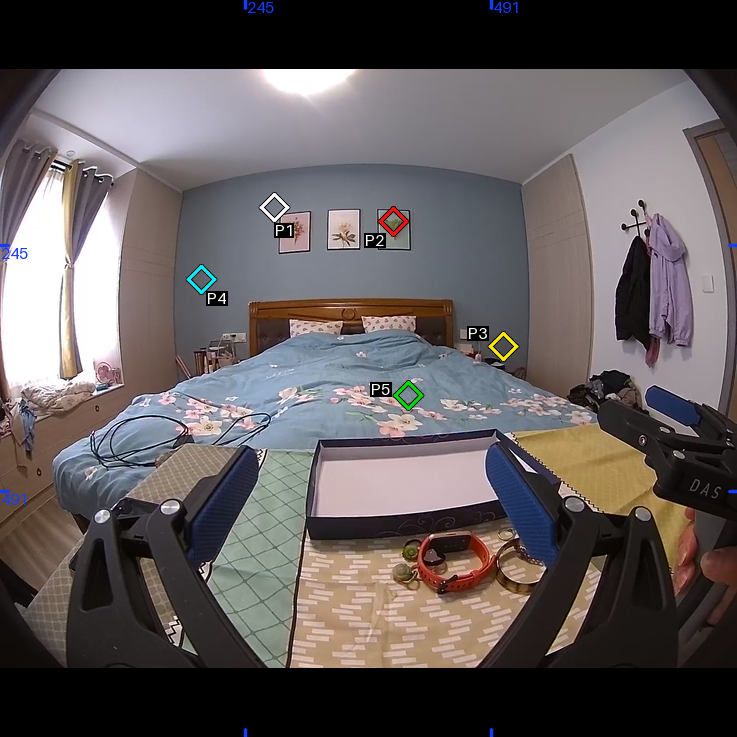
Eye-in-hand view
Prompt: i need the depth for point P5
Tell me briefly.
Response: 3.5ft, roughly.

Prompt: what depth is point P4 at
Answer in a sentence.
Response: I'd say 7.7ft.

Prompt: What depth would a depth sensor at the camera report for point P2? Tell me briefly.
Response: 7.7ft or so.

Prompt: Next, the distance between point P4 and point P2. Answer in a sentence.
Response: The distance is about 6.4ft.

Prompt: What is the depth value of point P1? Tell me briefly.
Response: Maybe 7.5ft.

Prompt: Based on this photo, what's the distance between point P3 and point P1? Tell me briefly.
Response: 8.5ft

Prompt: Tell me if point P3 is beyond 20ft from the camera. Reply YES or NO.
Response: NO

